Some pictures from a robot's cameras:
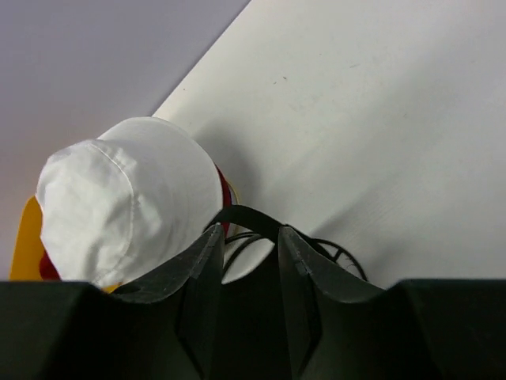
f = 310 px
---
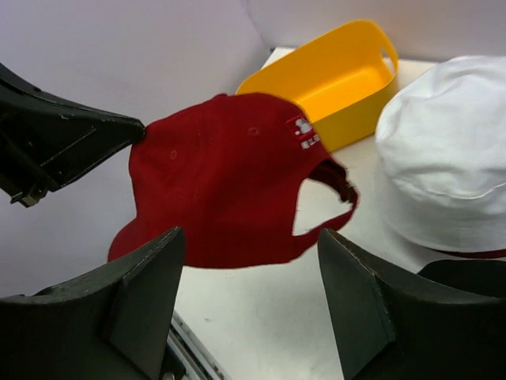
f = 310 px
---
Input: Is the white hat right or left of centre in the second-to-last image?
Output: left
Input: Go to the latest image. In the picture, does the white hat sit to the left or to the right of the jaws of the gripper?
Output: right
